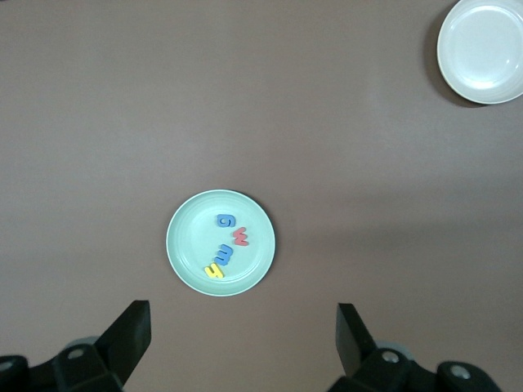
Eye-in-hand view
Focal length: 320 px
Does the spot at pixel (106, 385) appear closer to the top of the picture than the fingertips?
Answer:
no
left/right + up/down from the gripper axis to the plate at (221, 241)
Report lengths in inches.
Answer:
3 in left / 2 in down
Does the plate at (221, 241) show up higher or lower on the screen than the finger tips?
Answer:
higher
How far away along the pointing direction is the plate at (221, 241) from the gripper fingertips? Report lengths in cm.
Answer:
~43 cm
